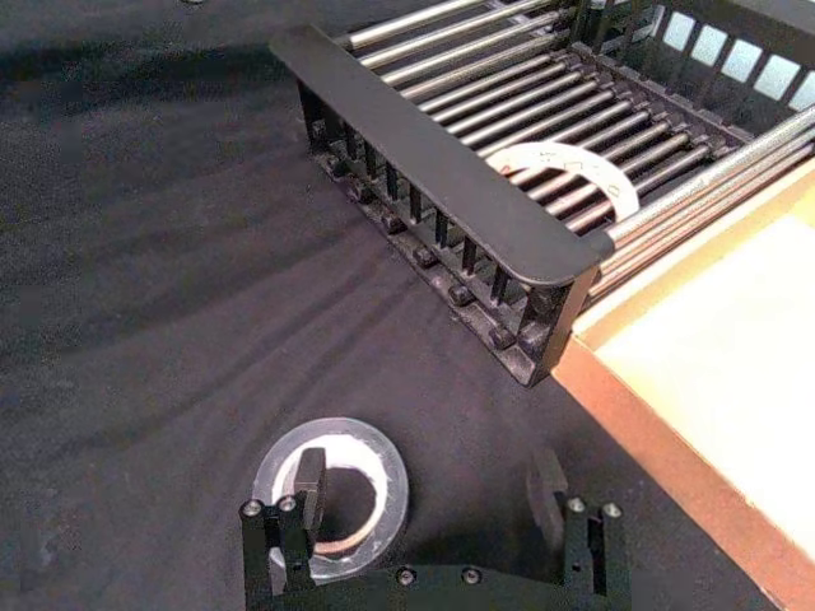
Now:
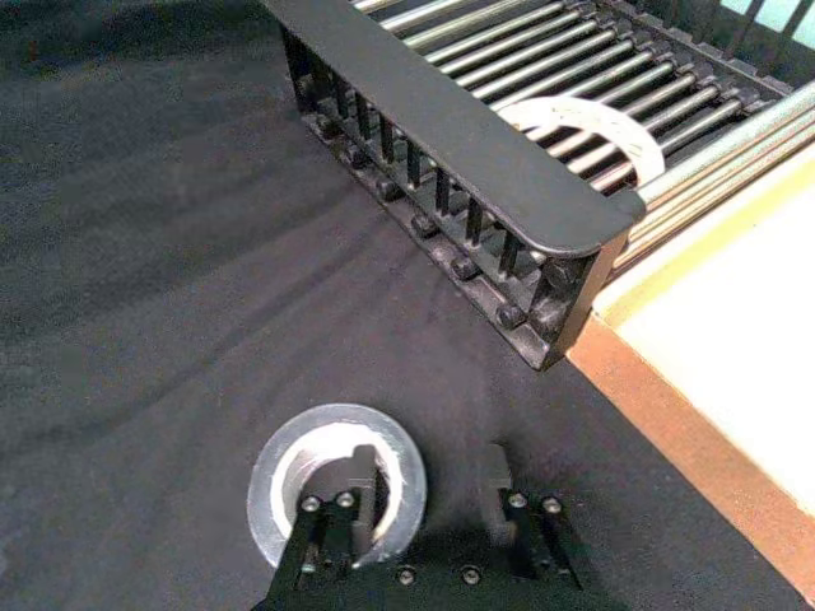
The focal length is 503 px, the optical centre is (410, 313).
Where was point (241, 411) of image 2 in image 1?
[260, 422]
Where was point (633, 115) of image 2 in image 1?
[612, 158]
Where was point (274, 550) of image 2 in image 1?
hidden
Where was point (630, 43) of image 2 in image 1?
[611, 93]
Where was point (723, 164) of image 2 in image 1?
[686, 206]
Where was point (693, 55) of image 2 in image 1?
[666, 105]
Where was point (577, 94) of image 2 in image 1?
[562, 139]
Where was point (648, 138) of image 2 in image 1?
[625, 180]
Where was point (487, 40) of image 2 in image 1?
[482, 88]
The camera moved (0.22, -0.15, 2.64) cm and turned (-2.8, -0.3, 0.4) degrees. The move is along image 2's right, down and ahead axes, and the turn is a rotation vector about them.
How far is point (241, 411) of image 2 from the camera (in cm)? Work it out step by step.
Match in image 1: (260, 422)
Lens distortion: small
With the camera's turn undone = (260, 422) rotated by (2.8, 0.3, -0.4) degrees = (265, 397)
Disparity in x = 265 - 241 = 24 px
Pixels from centre = 265 - 410 = -145 px
Depth = (focal length * move right - pixels from centre * move ahead) / disparity = (503 * 0.22 - (-145) * 2.64) / 24 = (110.66 - (-382.8)) / 24 = 493.46 / 24 = 20.6 cm
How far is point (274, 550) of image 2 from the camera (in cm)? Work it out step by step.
Match in image 1: hidden, so can't triangulate
Depth by eye ~ 16.8 cm
